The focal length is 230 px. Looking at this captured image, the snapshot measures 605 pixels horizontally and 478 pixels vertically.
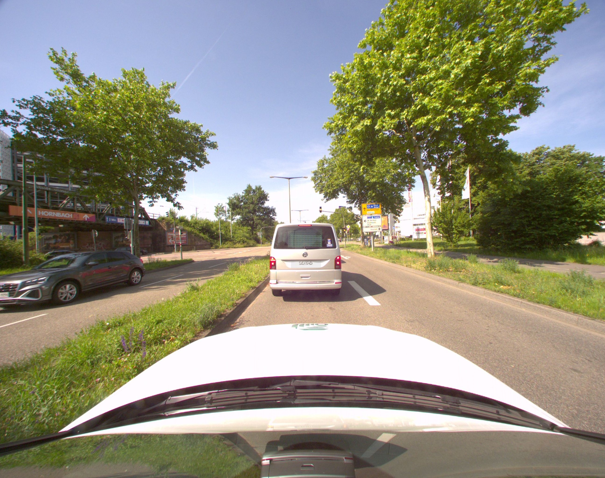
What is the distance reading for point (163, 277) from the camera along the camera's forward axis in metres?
11.2

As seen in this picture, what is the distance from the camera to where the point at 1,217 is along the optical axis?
2421 cm

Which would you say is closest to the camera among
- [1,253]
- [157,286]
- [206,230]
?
[157,286]

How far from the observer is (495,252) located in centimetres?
1536

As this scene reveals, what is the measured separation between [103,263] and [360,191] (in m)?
21.5

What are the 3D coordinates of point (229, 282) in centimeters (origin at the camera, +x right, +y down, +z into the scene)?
(-231, 132, 673)

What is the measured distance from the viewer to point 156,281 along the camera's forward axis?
10.2 m

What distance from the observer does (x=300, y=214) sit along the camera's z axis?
67.9 metres

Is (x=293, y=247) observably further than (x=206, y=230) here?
No

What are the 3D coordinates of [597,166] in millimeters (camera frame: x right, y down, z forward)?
(68813, -16480, 53526)

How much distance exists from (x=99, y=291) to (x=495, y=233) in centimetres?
2323

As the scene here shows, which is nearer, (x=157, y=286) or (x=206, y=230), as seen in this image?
(x=157, y=286)

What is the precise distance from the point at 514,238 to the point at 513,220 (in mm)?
2109

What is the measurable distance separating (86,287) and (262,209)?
72.1 m

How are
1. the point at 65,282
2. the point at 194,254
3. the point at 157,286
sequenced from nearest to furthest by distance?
the point at 65,282, the point at 157,286, the point at 194,254

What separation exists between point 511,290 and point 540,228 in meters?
12.2

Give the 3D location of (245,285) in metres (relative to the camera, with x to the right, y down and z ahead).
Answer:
(-1.78, 1.35, 6.52)

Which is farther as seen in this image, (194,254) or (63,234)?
(63,234)

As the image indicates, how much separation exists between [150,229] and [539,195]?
5403 centimetres

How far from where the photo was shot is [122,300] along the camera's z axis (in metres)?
6.62

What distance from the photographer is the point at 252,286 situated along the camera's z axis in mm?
6437

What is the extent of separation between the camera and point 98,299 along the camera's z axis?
693 centimetres

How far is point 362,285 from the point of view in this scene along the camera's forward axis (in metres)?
7.36
